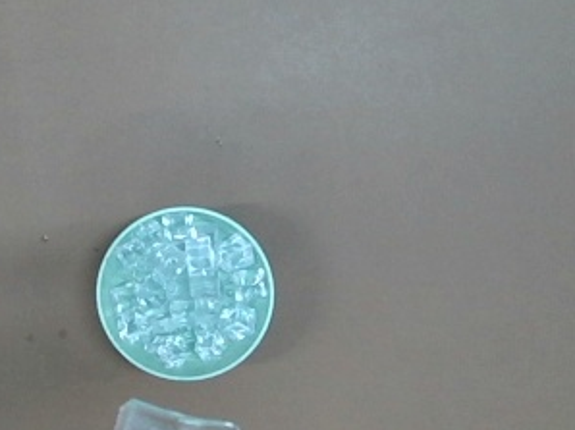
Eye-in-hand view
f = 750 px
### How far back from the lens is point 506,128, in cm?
I'd say 62.0cm.

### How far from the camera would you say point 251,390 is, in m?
0.626m, roughly.

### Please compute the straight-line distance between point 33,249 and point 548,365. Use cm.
They're about 44.2cm apart.

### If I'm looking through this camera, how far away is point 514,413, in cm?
About 65.0cm from the camera.

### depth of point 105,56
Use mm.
583mm, roughly.

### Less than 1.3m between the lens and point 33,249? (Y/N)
Y

